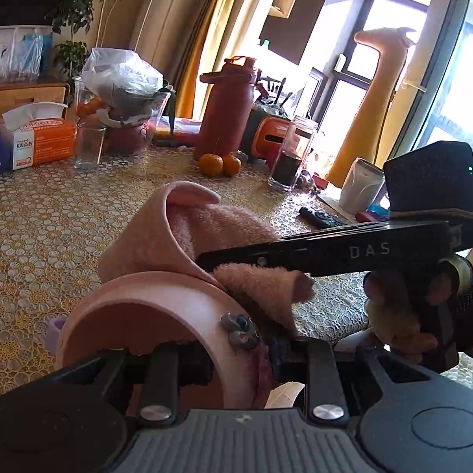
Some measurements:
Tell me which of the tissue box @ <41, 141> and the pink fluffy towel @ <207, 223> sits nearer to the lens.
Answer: pink fluffy towel
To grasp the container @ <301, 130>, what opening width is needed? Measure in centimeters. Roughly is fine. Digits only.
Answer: 6
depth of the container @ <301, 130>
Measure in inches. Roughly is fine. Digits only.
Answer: 23
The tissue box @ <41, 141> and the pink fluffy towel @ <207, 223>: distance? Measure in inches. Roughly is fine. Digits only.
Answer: 16
